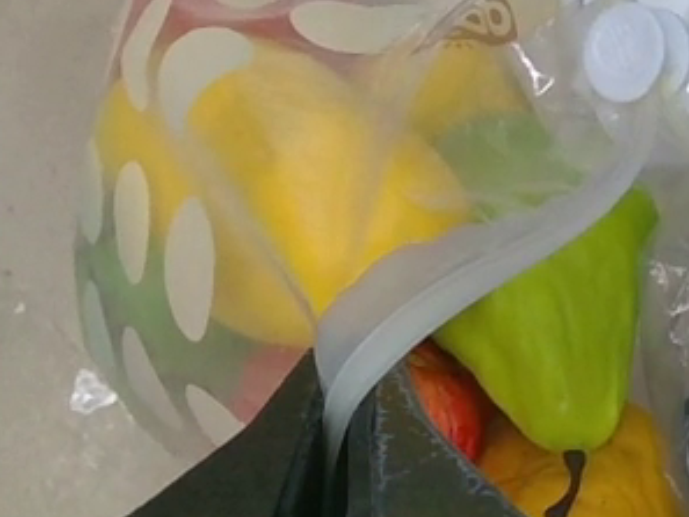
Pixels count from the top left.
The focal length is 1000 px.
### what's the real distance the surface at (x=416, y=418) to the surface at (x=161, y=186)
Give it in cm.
Roughly 12.5 cm in a straight line.

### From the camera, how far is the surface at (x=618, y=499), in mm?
238 mm or so.

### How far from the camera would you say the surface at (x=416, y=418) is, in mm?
It's about 110 mm away.

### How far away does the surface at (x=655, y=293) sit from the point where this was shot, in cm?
It's roughly 24.7 cm from the lens.

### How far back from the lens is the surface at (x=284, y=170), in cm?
Close to 19.3 cm.

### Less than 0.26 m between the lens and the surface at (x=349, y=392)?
yes

